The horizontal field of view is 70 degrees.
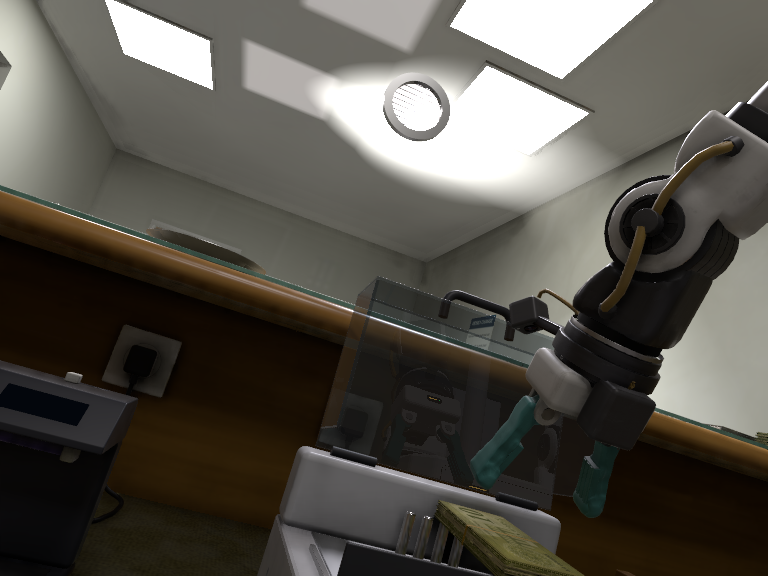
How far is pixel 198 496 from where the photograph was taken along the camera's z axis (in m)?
0.785

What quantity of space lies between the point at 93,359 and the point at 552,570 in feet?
2.200

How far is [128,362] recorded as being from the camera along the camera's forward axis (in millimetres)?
753

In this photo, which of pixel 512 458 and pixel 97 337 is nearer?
pixel 512 458

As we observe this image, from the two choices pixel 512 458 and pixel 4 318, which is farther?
pixel 4 318

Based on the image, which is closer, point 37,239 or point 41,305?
point 37,239

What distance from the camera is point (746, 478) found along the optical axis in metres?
1.043

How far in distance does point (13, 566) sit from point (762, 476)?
1.102 metres

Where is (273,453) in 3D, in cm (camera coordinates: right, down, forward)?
(-16.6, 24.8, 82.0)

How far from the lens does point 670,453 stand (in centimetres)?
100.5

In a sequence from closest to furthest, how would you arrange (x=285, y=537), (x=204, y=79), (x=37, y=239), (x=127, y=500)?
(x=285, y=537), (x=37, y=239), (x=127, y=500), (x=204, y=79)

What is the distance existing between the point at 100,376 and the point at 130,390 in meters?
0.054

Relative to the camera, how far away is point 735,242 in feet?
1.106

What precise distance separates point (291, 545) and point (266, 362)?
1.521 feet

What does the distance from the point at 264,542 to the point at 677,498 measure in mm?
744

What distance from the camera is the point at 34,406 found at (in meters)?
0.414

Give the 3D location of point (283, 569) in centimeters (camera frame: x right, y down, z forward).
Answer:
(-6.8, 19.0, 36.9)

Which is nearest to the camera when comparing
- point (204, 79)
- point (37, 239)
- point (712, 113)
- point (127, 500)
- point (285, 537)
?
point (712, 113)

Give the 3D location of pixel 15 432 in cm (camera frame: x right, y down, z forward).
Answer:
(-26.8, 10.5, 39.7)

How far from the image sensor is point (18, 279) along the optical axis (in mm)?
759

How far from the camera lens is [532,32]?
2257 mm

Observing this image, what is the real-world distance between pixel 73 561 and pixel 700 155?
1.808 ft

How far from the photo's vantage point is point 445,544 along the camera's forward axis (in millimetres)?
457
